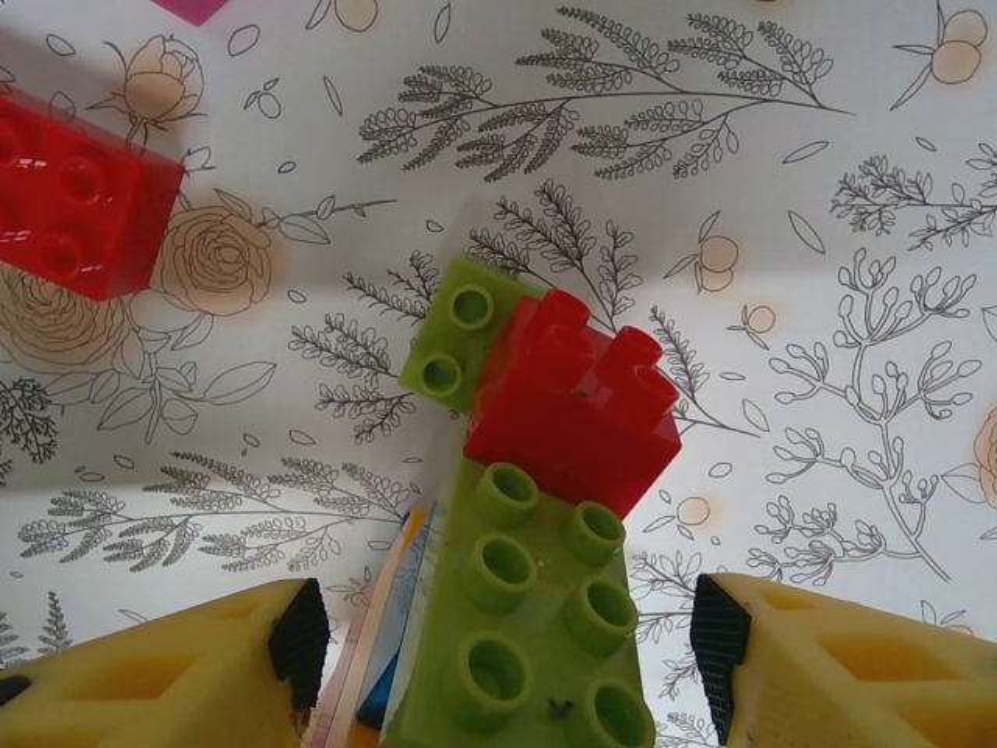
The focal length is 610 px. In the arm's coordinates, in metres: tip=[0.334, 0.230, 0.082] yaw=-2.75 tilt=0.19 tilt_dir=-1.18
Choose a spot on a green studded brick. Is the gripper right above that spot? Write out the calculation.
Green studded brick: at (521, 625)
Going straight down, the gripper lands at: (510, 605)
Offset right in the picture: about 0.002 m
Offset up in the picture: about 0.005 m, after correcting for the viewing angle (in raw pixels, the point is below the landing spot)
Picture right, in the arm's axes = (cos(yaw), sin(yaw)) = (cos(-2.75), sin(-2.75)) = (-0.924, -0.382)
Picture up, in the arm's axes = (-sin(yaw), cos(yaw)) = (0.382, -0.924)
Move = offset right * picture right + offset up * picture up = 0.002 * (-0.924, -0.382) + 0.005 * (0.382, -0.924) = (0.000, -0.005) m
New position = tip + move = (0.334, 0.230) + (0.000, -0.005) = (0.334, 0.225) m
Length of the move = sqrt(0.000^2 + (-0.005)^2) = 0.005 m
Lined up (within 0.02 m)? 0.005 < 0.02, so yes
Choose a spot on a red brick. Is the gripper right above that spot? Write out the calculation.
Red brick: at (574, 396)
Going straight down, the gripper lands at: (510, 605)
Offset right in the picture: about 0.011 m
Offset up in the picture: about 0.030 m
Picture right, in the arm's axes = (cos(yaw), sin(yaw)) = (cos(-2.75), sin(-2.75)) = (-0.924, -0.382)
Picture up, in the arm's axes = (-sin(yaw), cos(yaw)) = (0.382, -0.924)
Move = offset right * picture right + offset up * picture up = 0.011 * (-0.924, -0.382) + 0.030 * (0.382, -0.924) = (0.001, -0.032) m
New position = tip + move = (0.334, 0.230) + (0.001, -0.032) = (0.335, 0.198) m
Length of the move = sqrt(0.001^2 + (-0.032)^2) = 0.032 m
Lined up (within 0.02 m)? 0.032 >= 0.02, so no
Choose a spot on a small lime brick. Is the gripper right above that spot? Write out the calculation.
Small lime brick: at (452, 342)
Going straight down, the gripper lands at: (510, 605)
Offset right in the picture: about -0.010 m
Offset up in the picture: about 0.032 m
Picture right, in the arm's axes = (cos(yaw), sin(yaw)) = (cos(-2.75), sin(-2.75)) = (-0.924, -0.382)
Picture up, in the arm's axes = (-sin(yaw), cos(yaw)) = (0.382, -0.924)
Move = offset right * picture right + offset up * picture up = -0.010 * (-0.924, -0.382) + 0.032 * (0.382, -0.924) = (0.021, -0.026) m
New position = tip + move = (0.334, 0.230) + (0.021, -0.026) = (0.355, 0.204) m
Length of the move = sqrt(0.021^2 + (-0.026)^2) = 0.033 m
Lined up (within 0.02 m)? 0.033 >= 0.02, so no
